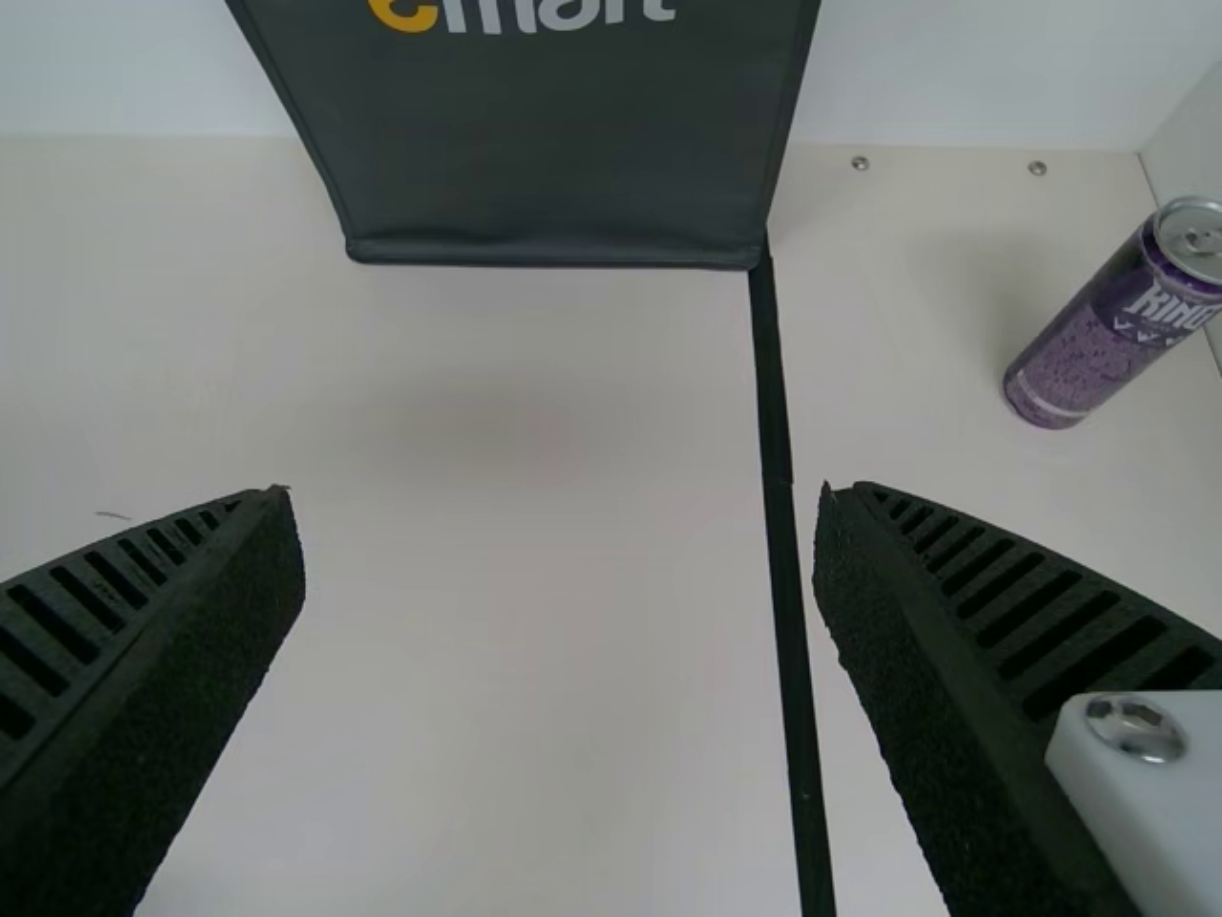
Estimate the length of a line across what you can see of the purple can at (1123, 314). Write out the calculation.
Physical size ≈ 5.3 cm
Edges: (1093, 280), (1160, 355)
Apparent size = √((1160 − 1093)² + (355 − 280)²) = 101 px
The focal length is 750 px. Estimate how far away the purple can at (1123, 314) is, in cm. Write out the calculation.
Distance = focal length × physical size / apparent size = 750 × 5.3 / 101 = 39.4 cm
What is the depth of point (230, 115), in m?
0.574
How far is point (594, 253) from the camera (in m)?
0.535
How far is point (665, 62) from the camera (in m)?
0.395
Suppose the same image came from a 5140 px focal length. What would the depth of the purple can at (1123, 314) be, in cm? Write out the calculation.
Distance = focal length × physical size / apparent size = 5140 × 5.3 / 101 = 269.7 cm
